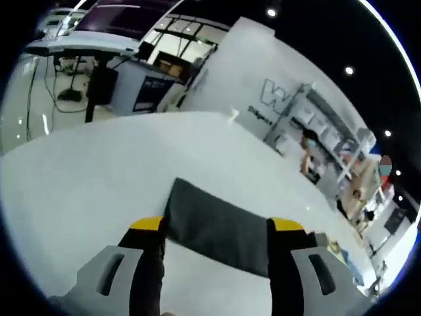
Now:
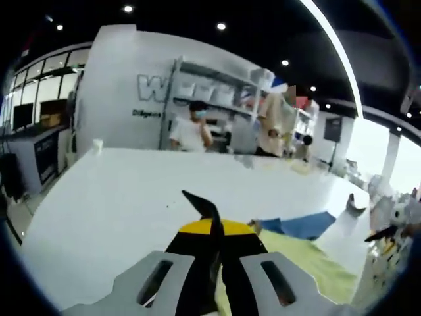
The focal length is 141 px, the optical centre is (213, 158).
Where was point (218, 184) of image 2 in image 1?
[253, 171]
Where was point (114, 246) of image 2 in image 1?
[149, 190]
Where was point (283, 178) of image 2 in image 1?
[304, 190]
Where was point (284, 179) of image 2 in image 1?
[305, 191]
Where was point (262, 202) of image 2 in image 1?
[286, 200]
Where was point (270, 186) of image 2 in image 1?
[294, 191]
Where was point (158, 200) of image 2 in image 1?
[201, 164]
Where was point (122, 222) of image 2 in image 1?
[163, 170]
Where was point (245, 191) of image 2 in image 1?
[274, 186]
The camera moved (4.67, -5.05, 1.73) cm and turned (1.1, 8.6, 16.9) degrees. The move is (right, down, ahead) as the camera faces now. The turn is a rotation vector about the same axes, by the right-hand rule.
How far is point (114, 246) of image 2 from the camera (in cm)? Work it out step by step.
In image 1: (149, 190)
Lens distortion: too large to triangulate
Depth by eye ≈ 12.1 cm
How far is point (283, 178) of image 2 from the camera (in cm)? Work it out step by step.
In image 1: (304, 190)
Lens distortion: too large to triangulate
Depth by eye ≈ 61.5 cm
